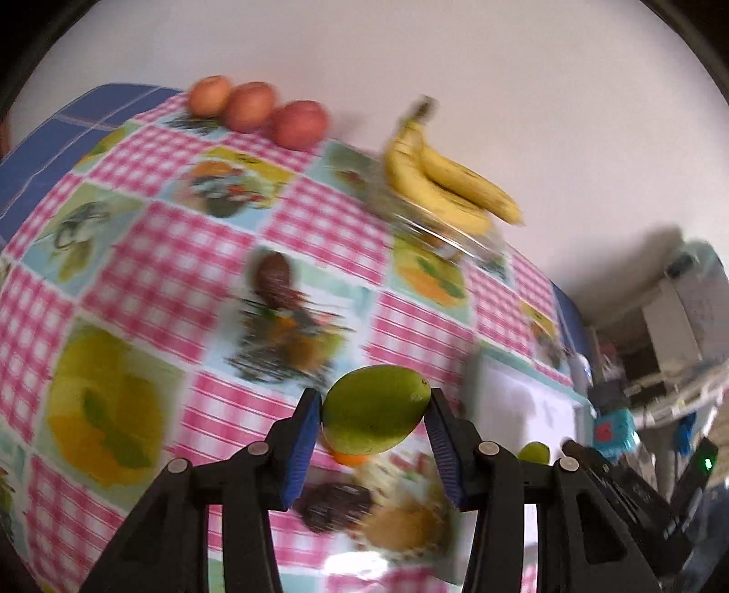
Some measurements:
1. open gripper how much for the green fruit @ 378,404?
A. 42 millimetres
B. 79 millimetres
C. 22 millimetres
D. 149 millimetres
A. 42 millimetres
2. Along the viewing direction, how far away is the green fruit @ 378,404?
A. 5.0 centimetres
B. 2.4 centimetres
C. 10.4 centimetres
C. 10.4 centimetres
